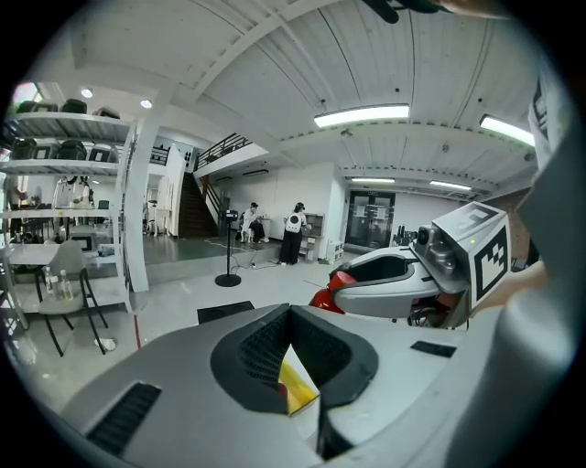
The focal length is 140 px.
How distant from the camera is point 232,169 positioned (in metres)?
4.74

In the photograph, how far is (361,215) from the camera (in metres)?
5.49

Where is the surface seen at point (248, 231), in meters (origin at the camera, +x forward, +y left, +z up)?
(3.747, 1.253, 0.046)

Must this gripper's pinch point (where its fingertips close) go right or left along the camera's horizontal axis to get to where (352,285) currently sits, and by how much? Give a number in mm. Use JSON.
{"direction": "right", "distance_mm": 51}

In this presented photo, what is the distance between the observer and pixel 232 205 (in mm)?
5415

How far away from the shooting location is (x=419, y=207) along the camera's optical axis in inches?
169.55

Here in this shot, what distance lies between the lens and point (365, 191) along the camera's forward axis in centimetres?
535.3

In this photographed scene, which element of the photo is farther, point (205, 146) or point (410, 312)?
point (205, 146)

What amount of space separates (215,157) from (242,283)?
5.53m

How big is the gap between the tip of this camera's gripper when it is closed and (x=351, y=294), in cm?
4.8

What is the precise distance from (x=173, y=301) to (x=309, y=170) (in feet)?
13.77

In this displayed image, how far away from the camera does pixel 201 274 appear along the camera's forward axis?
2043 millimetres

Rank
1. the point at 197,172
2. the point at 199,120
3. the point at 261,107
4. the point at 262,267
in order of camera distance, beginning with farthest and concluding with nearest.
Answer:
1. the point at 197,172
2. the point at 199,120
3. the point at 262,267
4. the point at 261,107

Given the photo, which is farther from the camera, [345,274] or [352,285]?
[345,274]

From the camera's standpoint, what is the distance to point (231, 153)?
383.2 cm

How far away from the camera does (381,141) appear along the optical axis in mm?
2250

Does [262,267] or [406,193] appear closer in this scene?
[262,267]

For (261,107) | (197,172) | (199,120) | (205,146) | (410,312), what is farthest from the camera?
(205,146)

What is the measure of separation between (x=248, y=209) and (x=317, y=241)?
2101 mm

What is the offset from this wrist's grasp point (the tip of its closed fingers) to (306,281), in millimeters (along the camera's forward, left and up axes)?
(2378, -230, -840)

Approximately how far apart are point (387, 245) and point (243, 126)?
6.10m

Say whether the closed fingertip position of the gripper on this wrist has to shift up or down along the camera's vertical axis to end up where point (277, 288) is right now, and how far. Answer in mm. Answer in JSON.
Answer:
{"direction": "down", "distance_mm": 824}

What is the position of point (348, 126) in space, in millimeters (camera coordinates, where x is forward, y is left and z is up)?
(2041, -997, 1947)

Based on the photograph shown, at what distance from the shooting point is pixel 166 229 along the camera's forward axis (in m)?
3.29

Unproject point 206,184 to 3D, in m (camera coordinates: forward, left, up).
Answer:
(4.943, 3.563, 2.024)

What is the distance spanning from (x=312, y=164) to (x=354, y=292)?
4274mm

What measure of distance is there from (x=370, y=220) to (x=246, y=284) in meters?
5.30
